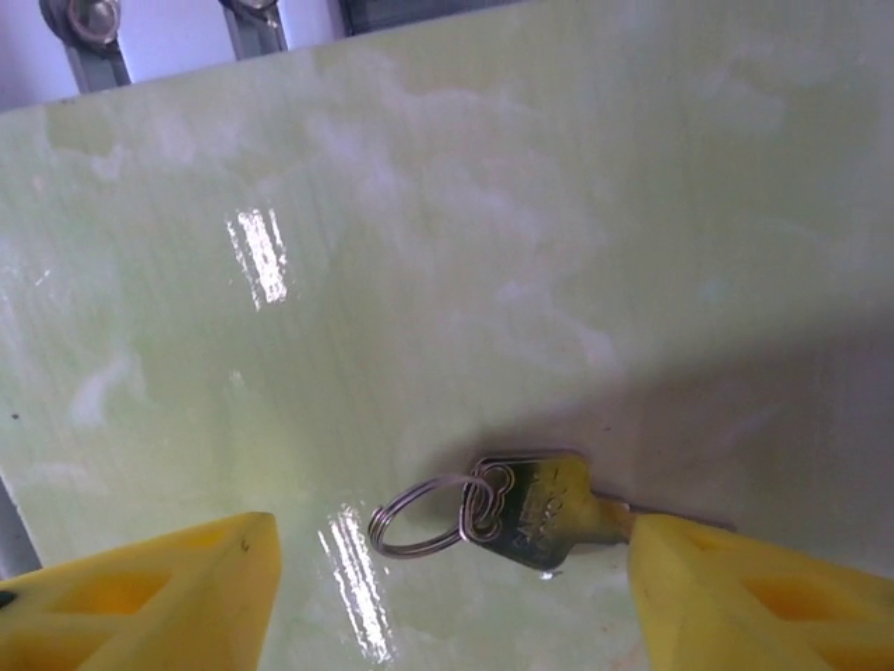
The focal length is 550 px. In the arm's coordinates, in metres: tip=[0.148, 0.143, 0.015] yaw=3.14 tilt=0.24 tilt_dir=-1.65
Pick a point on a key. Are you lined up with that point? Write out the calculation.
Key: at (545, 510)
Spot straight below the gripper: (453, 489)
Error right in the picture: about 0.017 m
Error up in the picture: about -0.004 m
Picture right, in the arm's axes = (cos(yaw), sin(yaw)) = (cos(3.14), sin(3.14)) = (-1.000, 0.002)
Picture up, in the arm's axes = (-sin(yaw), cos(yaw)) = (-0.002, -1.000)
Move = error right * picture right + error up * picture up = 0.017 * (-1.000, 0.002) + (-0.004) * (-0.002, -1.000) = (-0.017, 0.004) m
Target = tip + move = (0.148, 0.143) + (-0.017, 0.004) = (0.131, 0.147) m
Length of the move = sqrt((-0.017)^2 + 0.004^2) = 0.017 m
Lined up (within 0.02 m)? 0.017 < 0.02, so yes
